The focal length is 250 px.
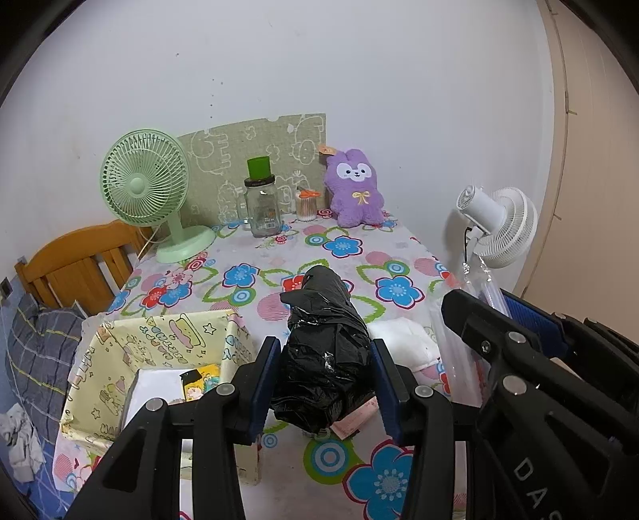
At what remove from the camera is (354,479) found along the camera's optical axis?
17.5 cm

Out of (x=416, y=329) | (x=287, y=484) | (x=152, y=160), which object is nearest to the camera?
(x=287, y=484)

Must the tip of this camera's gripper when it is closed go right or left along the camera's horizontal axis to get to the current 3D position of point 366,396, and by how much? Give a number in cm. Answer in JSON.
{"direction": "right", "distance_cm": 2.1}

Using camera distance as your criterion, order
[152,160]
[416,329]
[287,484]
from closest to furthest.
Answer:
[287,484]
[416,329]
[152,160]

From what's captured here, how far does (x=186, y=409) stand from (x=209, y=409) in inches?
0.47

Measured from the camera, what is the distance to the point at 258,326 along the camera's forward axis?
34.6 centimetres

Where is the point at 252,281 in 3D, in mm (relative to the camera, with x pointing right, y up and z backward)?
(-127, -2, -437)

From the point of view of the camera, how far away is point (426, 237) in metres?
0.843

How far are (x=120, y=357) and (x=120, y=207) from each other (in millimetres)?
339

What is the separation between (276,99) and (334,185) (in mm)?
289

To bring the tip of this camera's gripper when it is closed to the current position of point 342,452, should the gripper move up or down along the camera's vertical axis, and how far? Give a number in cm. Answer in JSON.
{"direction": "down", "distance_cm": 13.6}

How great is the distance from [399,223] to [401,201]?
174mm

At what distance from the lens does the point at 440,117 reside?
1.930ft

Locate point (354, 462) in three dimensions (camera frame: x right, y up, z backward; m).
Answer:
(0.032, -0.177, -0.190)

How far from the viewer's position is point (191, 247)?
535 mm

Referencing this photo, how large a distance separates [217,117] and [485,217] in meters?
0.815

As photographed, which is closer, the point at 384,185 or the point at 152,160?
the point at 152,160

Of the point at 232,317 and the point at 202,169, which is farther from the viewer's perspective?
the point at 202,169

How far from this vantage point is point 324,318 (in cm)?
11.6

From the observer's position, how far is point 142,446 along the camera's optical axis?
0.047 metres

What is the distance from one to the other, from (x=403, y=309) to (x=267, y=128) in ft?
1.822

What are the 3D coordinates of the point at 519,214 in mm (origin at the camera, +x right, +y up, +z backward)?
(591, 196, -541)

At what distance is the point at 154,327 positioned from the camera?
0.224 meters

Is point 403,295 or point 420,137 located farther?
point 420,137

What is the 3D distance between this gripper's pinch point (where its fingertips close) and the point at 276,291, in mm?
289

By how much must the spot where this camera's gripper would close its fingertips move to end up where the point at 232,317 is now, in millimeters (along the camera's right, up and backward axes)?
(-86, -2, -94)

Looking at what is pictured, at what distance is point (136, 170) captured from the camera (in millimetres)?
340
